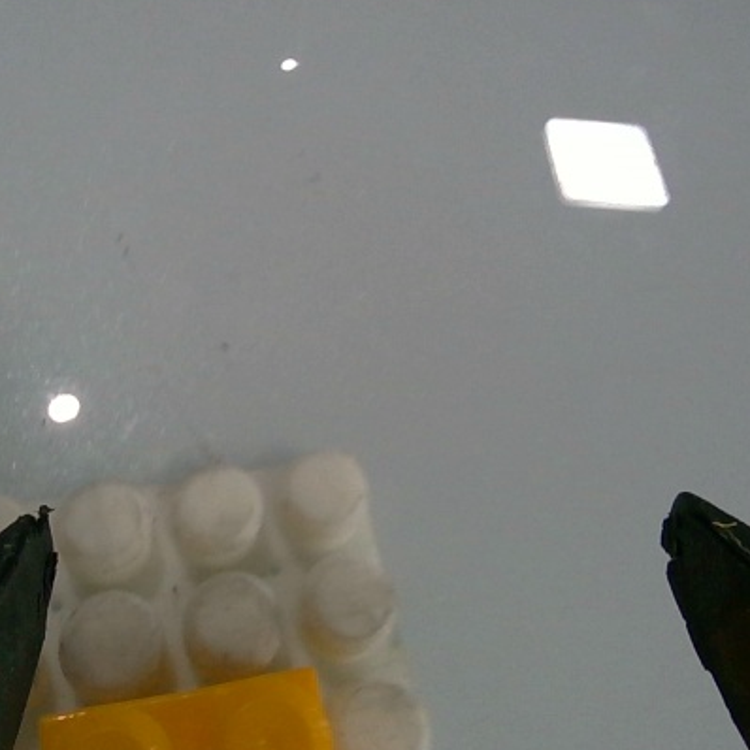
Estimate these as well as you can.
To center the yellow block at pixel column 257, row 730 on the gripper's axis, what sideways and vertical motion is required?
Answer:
left: 1.2 centimetres and down: 7.4 centimetres
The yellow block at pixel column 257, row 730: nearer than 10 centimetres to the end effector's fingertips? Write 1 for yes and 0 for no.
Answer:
1
